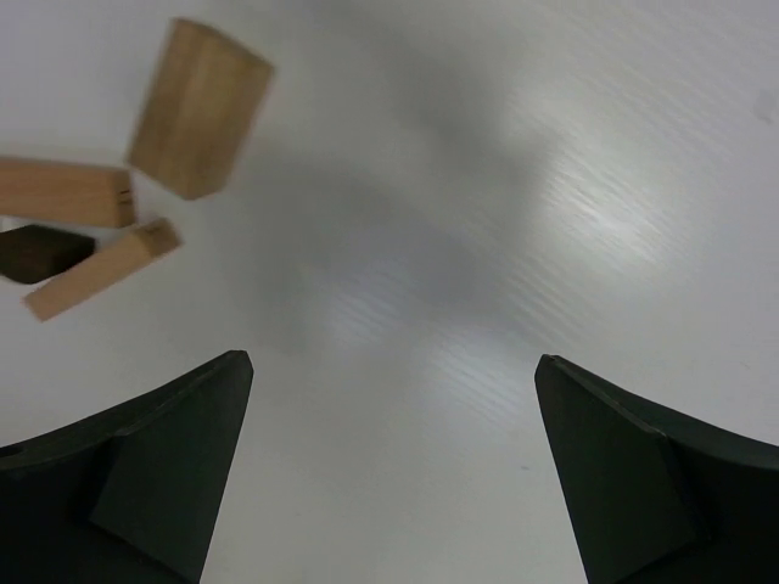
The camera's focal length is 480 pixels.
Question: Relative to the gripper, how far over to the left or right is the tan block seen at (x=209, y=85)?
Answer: 6.5 cm to the left.

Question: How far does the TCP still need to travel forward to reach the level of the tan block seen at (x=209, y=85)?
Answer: Approximately 9.1 cm.

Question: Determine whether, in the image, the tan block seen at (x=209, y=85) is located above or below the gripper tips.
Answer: Above.

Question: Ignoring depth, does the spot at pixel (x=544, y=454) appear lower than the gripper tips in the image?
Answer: Yes.

